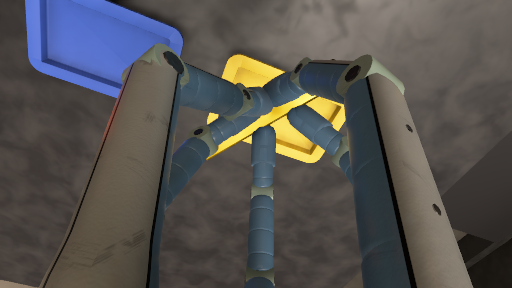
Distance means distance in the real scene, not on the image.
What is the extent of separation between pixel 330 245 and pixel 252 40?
0.37 m

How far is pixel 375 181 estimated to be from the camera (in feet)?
0.18

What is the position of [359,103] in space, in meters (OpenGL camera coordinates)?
(0.026, 0.010, -0.074)

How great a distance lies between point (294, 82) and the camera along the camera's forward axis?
131 millimetres

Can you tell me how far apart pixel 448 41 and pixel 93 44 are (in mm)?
375

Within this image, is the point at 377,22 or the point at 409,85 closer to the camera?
the point at 377,22

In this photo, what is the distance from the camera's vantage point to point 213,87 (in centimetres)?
10.3

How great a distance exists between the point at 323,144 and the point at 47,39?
324 mm

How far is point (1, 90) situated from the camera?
357 millimetres

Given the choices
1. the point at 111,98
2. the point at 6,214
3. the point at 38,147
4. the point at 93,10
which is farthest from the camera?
the point at 6,214

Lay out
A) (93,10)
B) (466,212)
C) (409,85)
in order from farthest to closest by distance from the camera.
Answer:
(466,212), (409,85), (93,10)

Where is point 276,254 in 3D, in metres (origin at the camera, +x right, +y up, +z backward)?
(0.037, -0.197, -0.526)

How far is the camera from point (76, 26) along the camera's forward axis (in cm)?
30.8

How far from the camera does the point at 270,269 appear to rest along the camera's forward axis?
0.476ft

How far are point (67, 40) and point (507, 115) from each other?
51.0 cm

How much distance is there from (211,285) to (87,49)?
48.1 centimetres

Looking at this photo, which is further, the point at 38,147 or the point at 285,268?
the point at 285,268

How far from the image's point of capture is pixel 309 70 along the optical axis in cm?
11.7

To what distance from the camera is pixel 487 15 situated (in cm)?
29.2

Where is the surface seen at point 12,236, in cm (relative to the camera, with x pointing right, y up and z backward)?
(-43.0, -16.3, -52.2)

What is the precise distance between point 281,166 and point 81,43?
0.28 meters

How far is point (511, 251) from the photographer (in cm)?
145.6
